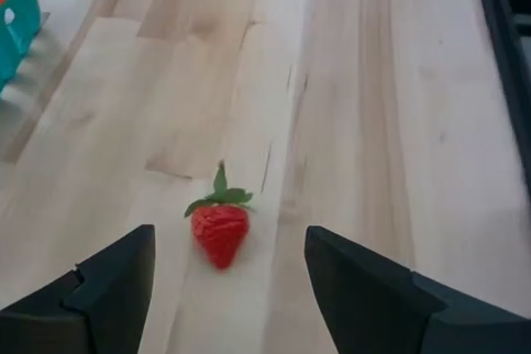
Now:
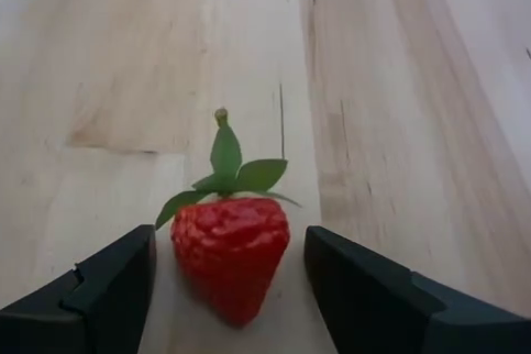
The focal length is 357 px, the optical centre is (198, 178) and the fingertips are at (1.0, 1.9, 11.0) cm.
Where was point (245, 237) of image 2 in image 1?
[221, 222]
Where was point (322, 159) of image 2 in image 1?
[286, 190]
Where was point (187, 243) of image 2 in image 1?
[196, 223]
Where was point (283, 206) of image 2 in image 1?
[247, 211]
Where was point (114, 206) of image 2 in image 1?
[165, 206]
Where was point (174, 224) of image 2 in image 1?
[193, 215]
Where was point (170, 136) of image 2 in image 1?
[201, 169]
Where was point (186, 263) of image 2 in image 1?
[195, 232]
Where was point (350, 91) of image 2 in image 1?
[313, 151]
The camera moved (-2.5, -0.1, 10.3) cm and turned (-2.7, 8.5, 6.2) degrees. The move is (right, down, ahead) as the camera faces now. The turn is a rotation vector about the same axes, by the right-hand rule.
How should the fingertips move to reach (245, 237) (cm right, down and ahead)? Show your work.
Match in image 1: (221, 222)
Lens distortion: small
Without the rotation = (221, 222) rotated by (2.7, -8.5, -6.2) degrees = (172, 205)
Disparity in x = 172 − 245 = -73 px
Pixels from centre = 172 − 198 = -26 px
Depth = (focal length × move right − pixels from centre × move ahead) ÷ disparity = (357 × (-2.5) − (-26) × 10.3) ÷ (-73) = (-892.5 − (-267.8)) ÷ (-73) = -624.7 ÷ (-73) = 8.6 cm
Right of the camera = (x − centre x) × depth ÷ focal length = (245 − 198) × 8.6 ÷ 357 = 1.1 cm
Down from the camera = (y − centre y) × depth ÷ focal length = (237 − 178) × 8.6 ÷ 357 = 1.4 cm
From the fingertips = (right, down, depth) − fingertips = (1.1, 1.4, 8.6) − (1.0, 1.9, 11.0) = (0.1, -0.5, -2.4) cm
If I closed now, would that point be between the fingertips? maybe
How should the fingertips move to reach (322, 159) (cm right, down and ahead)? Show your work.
Match in image 1: (286, 190)
Lens distortion: small
Without the rotation = (286, 190) rotated by (2.7, -8.5, -6.2) degrees = (231, 167)
Disparity in x = 231 − 322 = -91 px
Pixels from centre = 231 − 198 = 33 px
Depth = (focal length × move right − pixels from centre × move ahead) ÷ disparity = (357 × (-2.5) − 33 × 10.3) ÷ (-91) = (-892.5 − 339.9) ÷ (-91) = -1232.4 ÷ (-91) = 13.5 cm
Right of the camera = (x − centre x) × depth ÷ focal length = (322 − 198) × 13.5 ÷ 357 = 4.7 cm
Down from the camera = (y − centre y) × depth ÷ focal length = (159 − 178) × 13.5 ÷ 357 = -0.7 cm
From the fingertips = (right, down, depth) − fingertips = (4.7, -0.7, 13.5) − (1.0, 1.9, 11.0) = (3.7, -2.6, 2.5) cm
If I closed now, would that point be between the fingertips? no
